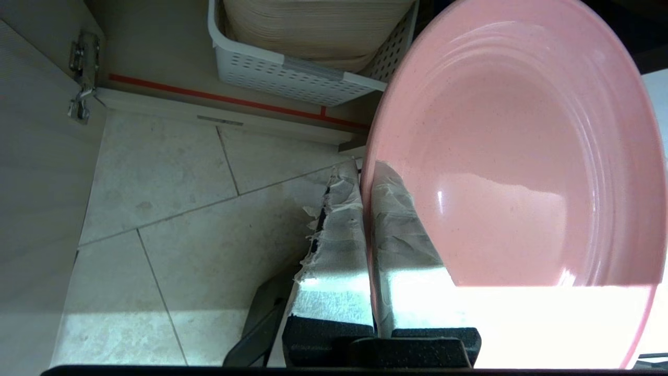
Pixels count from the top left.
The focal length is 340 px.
From the lens, the spot at x=231, y=305 is about 65.3 centimetres away.
The white perforated basket @ x=293, y=78 lies at roughly 46.0 centimetres from the camera.
Between the spot at x=316, y=163 and the spot at x=422, y=236, the one that lies farther from the camera is the spot at x=316, y=163.
